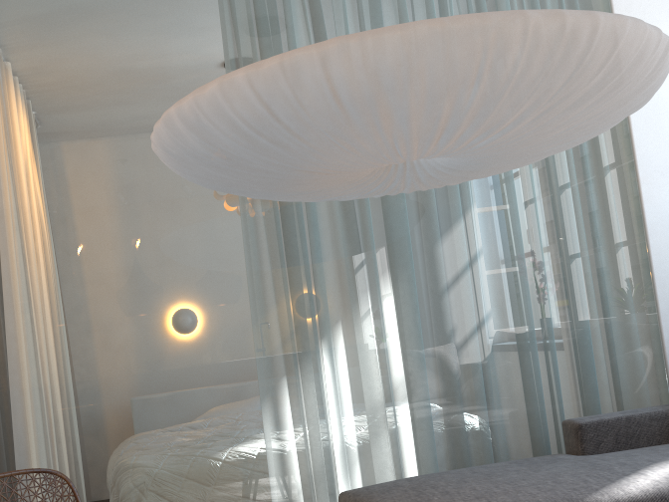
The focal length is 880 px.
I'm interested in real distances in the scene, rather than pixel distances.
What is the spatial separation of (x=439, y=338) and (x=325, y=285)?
0.54 m

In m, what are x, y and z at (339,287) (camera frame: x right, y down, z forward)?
(0.02, 0.15, 3.72)

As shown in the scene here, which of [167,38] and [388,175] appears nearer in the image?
[388,175]

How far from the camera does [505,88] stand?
2040mm

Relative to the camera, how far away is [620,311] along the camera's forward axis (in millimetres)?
3936

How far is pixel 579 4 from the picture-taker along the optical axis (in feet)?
13.4

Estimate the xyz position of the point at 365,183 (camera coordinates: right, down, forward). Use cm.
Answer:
(9, -20, 271)

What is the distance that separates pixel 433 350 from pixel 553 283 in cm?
61

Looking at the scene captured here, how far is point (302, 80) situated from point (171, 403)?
1.94m

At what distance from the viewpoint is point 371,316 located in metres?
3.73

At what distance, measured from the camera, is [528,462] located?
11.0ft

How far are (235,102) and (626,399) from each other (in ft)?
8.41

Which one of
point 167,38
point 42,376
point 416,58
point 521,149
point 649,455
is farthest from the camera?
point 167,38

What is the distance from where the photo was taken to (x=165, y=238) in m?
3.60

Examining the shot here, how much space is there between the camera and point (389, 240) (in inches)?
149

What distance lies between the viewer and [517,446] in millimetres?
3776

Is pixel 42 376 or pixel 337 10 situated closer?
pixel 42 376

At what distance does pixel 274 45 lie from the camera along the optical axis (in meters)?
3.79

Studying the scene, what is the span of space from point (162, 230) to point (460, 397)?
1.44m

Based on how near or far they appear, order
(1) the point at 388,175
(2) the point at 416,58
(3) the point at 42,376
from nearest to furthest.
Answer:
(2) the point at 416,58 → (1) the point at 388,175 → (3) the point at 42,376

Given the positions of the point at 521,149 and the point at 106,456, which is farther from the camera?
the point at 106,456

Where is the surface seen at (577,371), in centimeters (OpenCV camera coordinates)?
(105, 52, 387)

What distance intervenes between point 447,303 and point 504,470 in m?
0.82
